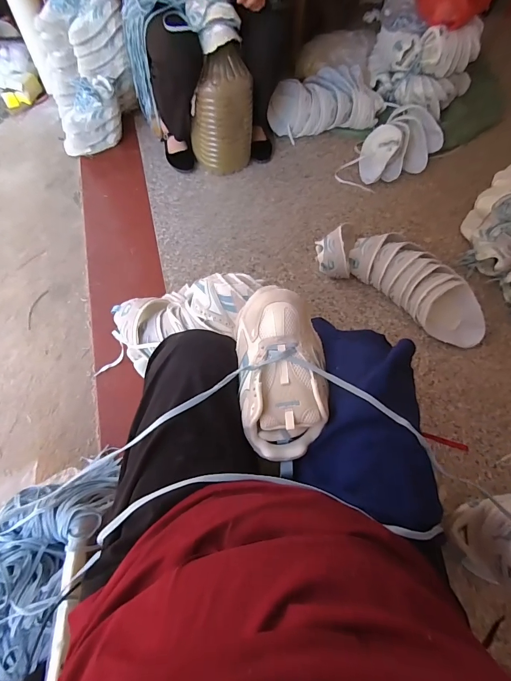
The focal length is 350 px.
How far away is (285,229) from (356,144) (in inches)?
19.78

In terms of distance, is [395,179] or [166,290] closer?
[166,290]

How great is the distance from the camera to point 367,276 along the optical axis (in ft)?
3.291

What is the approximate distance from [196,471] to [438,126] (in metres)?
1.441

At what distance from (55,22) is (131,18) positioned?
1.279ft

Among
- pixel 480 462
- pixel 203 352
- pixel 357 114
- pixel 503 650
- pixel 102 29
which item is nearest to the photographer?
pixel 203 352

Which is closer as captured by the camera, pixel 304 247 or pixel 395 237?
pixel 395 237

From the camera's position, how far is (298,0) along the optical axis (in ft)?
4.273

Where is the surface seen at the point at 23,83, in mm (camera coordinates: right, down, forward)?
(-912, -1012, 1372)

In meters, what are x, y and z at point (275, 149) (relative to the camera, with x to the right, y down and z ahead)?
(0.075, -0.708, 1.293)

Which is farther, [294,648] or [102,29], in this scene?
[102,29]

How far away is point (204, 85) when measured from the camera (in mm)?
975

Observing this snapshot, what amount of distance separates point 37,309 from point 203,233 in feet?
1.770

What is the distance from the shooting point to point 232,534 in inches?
12.60

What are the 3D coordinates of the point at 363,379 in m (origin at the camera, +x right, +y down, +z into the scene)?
(0.137, 0.050, 0.444)

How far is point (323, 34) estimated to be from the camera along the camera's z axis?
1.398 m

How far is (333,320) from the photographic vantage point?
3.352ft

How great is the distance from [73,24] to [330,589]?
1532 mm

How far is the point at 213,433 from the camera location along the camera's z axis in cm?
43.6

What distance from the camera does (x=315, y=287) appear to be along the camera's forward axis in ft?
3.471

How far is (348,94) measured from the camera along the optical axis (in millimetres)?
1259

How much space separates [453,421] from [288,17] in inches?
62.17

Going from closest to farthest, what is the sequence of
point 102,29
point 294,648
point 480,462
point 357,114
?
point 294,648 → point 480,462 → point 102,29 → point 357,114
